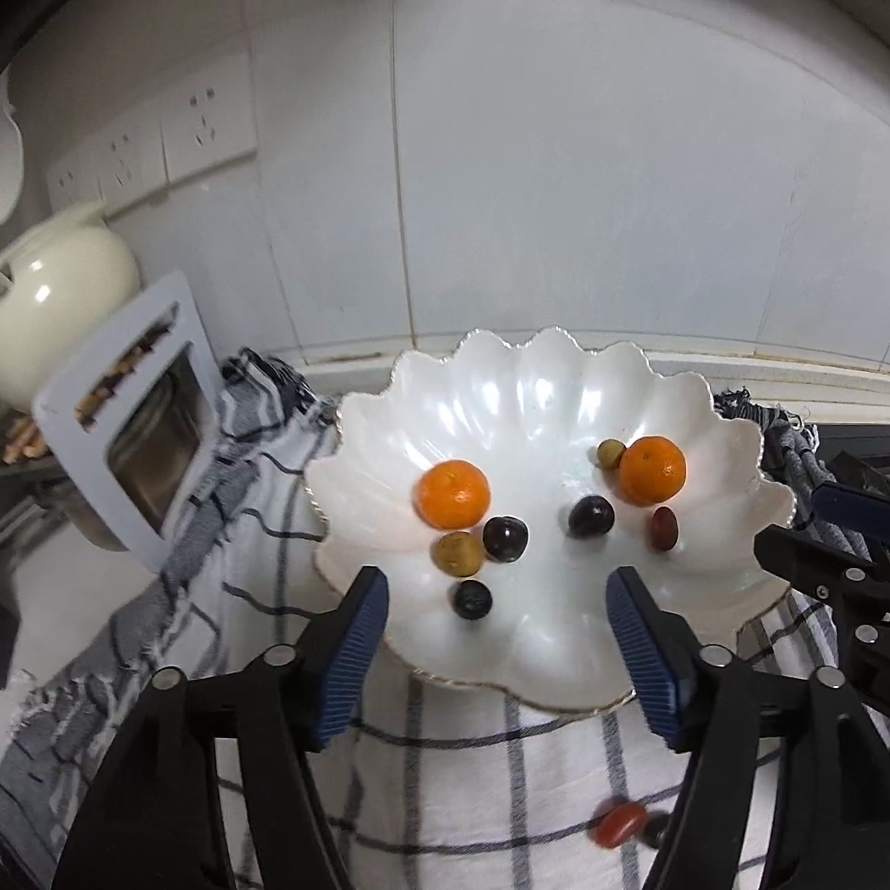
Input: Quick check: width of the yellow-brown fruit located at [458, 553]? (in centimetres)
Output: About 3.3 centimetres, judging by the image.
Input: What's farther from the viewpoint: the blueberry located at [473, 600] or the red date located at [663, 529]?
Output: The red date lies farther out.
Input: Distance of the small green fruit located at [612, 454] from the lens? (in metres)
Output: It's roughly 0.292 metres from the lens.
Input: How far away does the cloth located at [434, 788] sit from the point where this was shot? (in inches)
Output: It's 6.3 inches away.
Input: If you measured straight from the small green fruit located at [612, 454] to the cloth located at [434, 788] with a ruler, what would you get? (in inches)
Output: Best guess: 9.5 inches.
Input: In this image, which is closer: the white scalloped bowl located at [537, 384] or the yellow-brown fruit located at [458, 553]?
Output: The yellow-brown fruit is closer.
